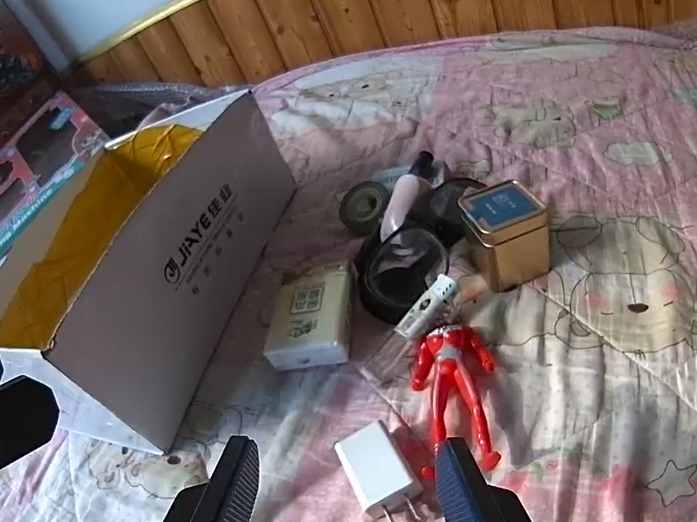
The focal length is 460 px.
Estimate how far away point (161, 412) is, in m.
0.298
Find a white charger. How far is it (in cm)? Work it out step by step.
Pixel: (382, 479)
Endpoints: (355, 494), (406, 465)
Apparent size = √((406 − 355)² + (494 − 465)²) = 59 px
Physical size ≈ 3.0 cm
Depth = focal length × physical size / apparent size = 460 × 3.0 / 59 = 23.4 cm
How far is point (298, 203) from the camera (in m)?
0.448
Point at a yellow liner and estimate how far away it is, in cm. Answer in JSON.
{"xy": [124, 173], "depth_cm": 50.4}
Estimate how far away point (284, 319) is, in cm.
30.9
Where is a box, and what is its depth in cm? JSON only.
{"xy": [112, 297], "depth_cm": 25.9}
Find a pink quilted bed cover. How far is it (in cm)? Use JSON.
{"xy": [638, 425], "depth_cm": 20.2}
